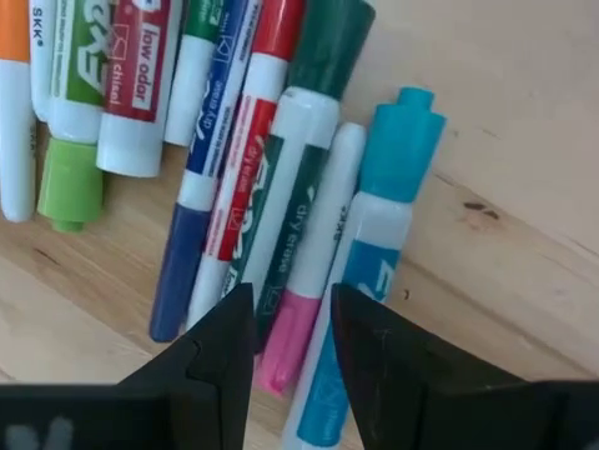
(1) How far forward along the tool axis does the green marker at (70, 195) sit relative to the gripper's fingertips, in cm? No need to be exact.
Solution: 2
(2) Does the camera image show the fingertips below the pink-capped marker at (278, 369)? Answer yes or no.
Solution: No.
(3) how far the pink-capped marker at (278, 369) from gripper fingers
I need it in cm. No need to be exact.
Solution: 3
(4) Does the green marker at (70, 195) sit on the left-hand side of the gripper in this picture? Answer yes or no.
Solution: Yes.
